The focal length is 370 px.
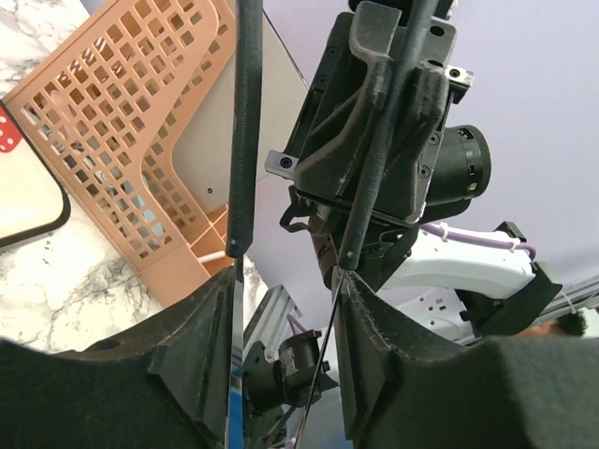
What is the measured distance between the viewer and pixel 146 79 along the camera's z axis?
389mm

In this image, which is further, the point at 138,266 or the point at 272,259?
the point at 272,259

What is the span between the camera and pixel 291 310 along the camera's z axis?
32.58 inches

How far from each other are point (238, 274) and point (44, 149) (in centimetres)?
41.9

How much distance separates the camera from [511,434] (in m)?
0.03

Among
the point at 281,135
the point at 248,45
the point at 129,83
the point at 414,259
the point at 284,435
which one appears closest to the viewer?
the point at 248,45

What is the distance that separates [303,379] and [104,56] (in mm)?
449

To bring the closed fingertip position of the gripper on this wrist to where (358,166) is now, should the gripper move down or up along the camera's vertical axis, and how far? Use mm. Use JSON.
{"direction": "up", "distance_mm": 41}

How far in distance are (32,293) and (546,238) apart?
85.3 centimetres

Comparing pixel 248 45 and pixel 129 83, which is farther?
pixel 129 83

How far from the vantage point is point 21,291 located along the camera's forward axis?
0.34 meters

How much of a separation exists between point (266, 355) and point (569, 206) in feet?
2.13

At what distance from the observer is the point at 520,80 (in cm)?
65.5

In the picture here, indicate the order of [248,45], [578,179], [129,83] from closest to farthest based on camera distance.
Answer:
[248,45] < [129,83] < [578,179]

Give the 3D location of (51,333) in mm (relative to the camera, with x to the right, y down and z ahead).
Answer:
(-241, 101, 349)

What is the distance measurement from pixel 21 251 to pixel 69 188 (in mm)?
109

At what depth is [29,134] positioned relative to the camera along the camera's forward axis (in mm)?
424

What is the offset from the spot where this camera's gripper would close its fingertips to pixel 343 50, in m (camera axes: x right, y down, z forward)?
(0.027, -0.105, 0.028)

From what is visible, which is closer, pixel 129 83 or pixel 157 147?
pixel 129 83

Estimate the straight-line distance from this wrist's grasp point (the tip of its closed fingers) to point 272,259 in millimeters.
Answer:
682

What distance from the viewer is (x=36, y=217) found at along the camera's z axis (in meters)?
0.39

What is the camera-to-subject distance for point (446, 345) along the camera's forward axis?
7.0 centimetres

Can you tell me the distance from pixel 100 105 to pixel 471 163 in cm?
38.8

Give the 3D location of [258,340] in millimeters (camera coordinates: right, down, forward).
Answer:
(-77, 197, 646)

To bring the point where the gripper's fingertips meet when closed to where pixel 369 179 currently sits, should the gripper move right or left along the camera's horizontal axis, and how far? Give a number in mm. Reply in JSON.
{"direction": "right", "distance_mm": 29}

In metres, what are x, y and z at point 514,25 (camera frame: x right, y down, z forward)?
(0.368, -0.353, 0.630)

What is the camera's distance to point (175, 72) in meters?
0.39
